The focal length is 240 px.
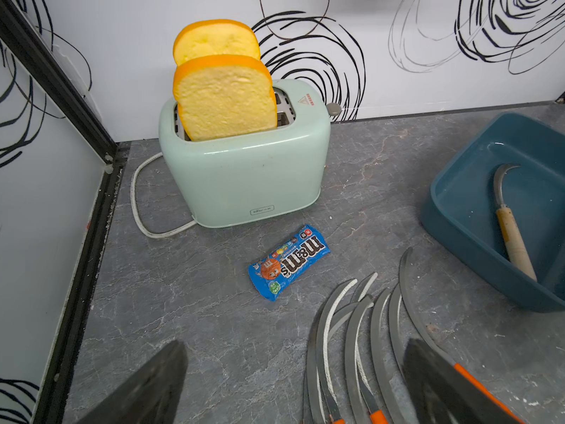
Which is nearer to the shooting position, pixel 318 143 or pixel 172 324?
pixel 318 143

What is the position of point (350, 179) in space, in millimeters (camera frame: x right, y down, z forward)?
(136, -61, 466)

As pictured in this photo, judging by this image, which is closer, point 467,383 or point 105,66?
point 467,383

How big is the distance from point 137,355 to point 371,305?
0.32m

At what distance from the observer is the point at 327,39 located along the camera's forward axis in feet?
1.50

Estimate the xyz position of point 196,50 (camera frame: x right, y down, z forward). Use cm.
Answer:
(-9.4, -16.7, 26.9)

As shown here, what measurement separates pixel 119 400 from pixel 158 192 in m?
0.43

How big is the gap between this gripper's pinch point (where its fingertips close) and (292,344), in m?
0.25

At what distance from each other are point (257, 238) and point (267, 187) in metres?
0.10

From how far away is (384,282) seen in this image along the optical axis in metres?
0.36

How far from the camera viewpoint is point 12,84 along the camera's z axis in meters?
0.37

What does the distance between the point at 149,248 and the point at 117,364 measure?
0.491ft

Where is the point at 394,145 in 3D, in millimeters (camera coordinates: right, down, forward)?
(251, -139, 516)

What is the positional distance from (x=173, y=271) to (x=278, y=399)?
8.79 inches

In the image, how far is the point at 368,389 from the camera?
292mm

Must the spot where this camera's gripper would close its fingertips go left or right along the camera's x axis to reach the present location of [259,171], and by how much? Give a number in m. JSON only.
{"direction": "left", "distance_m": 0.034}

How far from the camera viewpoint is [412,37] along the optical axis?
473 millimetres

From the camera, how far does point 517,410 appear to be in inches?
10.95

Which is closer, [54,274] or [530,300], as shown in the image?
[530,300]

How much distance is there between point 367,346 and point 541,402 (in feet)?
0.73

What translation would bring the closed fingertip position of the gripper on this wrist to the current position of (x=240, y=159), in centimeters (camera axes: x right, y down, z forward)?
(-5.5, -11.0, 19.6)

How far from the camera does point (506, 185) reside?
451mm

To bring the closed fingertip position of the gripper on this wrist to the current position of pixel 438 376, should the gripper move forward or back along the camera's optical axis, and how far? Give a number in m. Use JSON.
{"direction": "back", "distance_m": 0.025}

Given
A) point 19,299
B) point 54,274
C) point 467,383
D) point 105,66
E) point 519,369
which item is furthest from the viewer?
point 105,66

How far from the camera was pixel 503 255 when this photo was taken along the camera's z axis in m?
0.38

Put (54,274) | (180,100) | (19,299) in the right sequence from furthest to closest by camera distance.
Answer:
(54,274) → (19,299) → (180,100)

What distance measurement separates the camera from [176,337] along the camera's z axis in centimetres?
32.5
